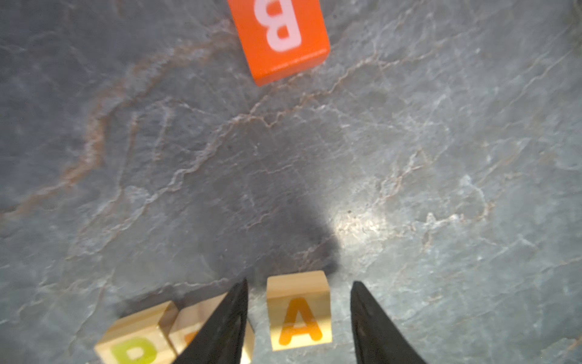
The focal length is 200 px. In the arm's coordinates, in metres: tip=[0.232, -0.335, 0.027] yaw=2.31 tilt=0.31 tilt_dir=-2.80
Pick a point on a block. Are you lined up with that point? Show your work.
Block: at (298, 293)
Spot straight below the gripper: (292, 294)
Error right in the picture ~ 0.003 m
Error up in the picture ~ 0.002 m
Picture right, in the arm's axes = (cos(yaw), sin(yaw)) = (cos(2.31), sin(2.31)) = (-0.674, 0.739)
Picture up, in the arm's axes = (-sin(yaw), cos(yaw)) = (-0.739, -0.674)
Move = error right * picture right + error up * picture up = 0.003 * (-0.674, 0.739) + 0.002 * (-0.739, -0.674) = (-0.004, 0.001) m
Goal = tip + move = (0.232, -0.335) + (-0.004, 0.001) = (0.228, -0.334) m
Distance to move = sqrt((-0.004)**2 + 0.001**2) = 0.004 m
Lined up (within 0.02 m)? 0.004 < 0.02, so yes
